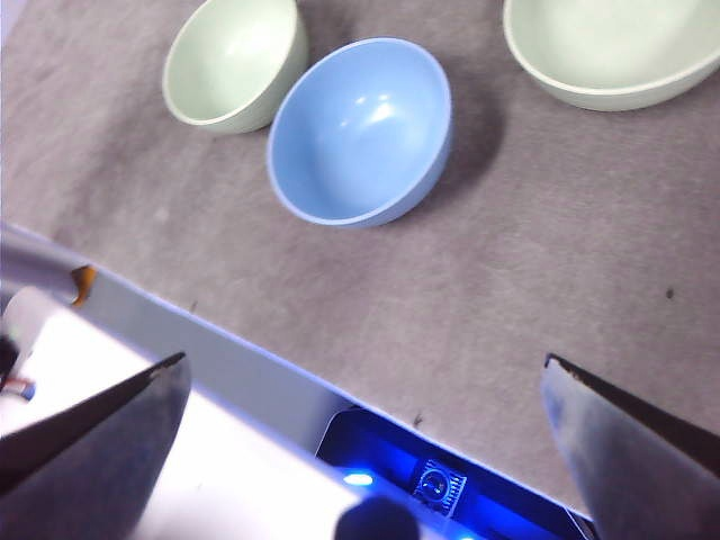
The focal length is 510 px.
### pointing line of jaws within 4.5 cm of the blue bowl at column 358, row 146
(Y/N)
Y

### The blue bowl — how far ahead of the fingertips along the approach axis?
Still 29.2 cm.

